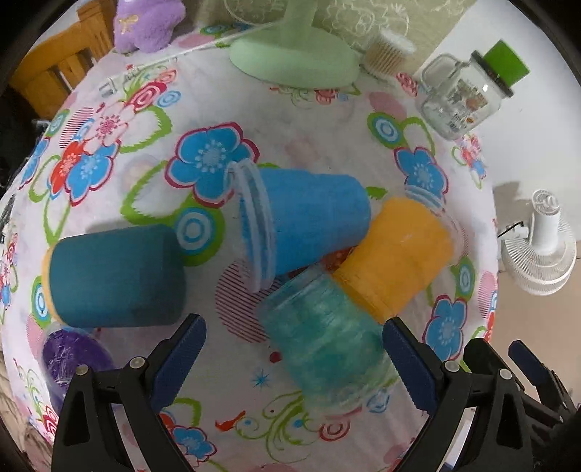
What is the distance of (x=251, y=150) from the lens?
0.177 metres

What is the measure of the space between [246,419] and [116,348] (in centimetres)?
12.4

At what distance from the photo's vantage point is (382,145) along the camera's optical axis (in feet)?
0.676

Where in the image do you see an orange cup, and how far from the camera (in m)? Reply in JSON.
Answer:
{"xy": [395, 254], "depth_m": 0.126}

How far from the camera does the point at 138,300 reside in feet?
0.334

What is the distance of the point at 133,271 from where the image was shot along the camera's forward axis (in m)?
0.100

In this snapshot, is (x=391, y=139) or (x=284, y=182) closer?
(x=284, y=182)

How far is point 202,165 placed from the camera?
0.167m

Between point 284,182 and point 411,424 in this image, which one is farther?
point 411,424

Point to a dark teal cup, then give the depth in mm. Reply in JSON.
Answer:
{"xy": [116, 275], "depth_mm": 97}

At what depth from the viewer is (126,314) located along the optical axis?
0.102 metres

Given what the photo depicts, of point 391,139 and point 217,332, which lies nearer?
point 217,332

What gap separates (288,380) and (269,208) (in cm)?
13.2

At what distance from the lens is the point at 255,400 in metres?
0.147

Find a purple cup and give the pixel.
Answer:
[73,359]

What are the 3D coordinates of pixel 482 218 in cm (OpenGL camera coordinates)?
(26.9, 4.9, -22.9)

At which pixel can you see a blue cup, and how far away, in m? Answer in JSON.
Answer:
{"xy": [305, 225], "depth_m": 0.111}

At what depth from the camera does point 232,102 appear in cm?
18.2

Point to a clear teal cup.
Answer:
(326, 337)

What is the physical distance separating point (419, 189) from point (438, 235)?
112 millimetres

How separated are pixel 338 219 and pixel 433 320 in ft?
0.522

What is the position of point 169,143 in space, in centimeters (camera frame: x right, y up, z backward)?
(-11.3, 10.0, -16.4)
